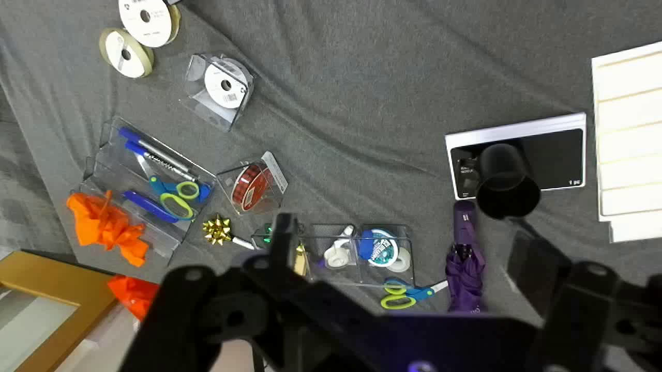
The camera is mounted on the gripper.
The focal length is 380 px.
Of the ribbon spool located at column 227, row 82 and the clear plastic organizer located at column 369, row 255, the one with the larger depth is the clear plastic organizer.
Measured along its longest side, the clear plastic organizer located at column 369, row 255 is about 24.1 centimeters.
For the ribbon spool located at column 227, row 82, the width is 8.2 centimeters.
